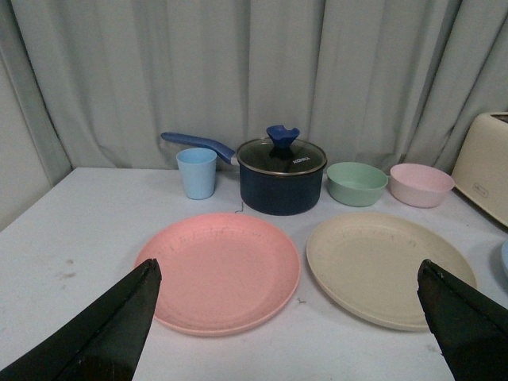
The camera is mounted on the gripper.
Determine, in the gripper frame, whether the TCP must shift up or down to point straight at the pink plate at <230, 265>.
down
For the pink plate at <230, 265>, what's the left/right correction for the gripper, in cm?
left 4.2
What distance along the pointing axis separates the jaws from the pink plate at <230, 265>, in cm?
27.0
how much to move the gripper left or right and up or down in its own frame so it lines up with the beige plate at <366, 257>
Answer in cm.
right 16.2, then down 25.2
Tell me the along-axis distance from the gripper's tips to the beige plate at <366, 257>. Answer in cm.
29.0
